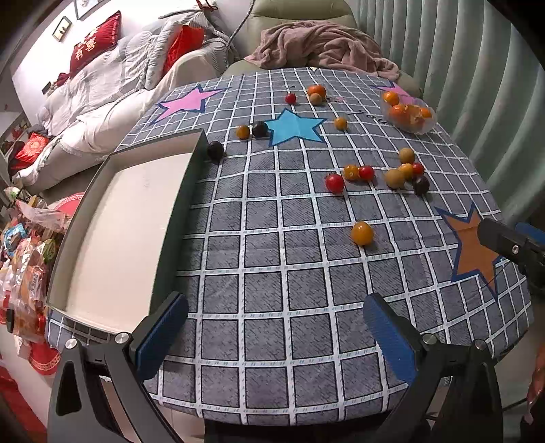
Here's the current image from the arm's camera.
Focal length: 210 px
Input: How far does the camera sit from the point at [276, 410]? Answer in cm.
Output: 12.3 cm
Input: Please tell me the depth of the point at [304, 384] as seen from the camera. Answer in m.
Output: 0.135 m
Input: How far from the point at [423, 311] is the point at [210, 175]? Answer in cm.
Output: 29.7 cm
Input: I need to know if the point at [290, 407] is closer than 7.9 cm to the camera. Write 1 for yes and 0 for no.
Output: 0
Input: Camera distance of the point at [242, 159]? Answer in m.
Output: 0.277 m
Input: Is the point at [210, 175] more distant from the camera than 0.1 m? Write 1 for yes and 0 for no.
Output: 1
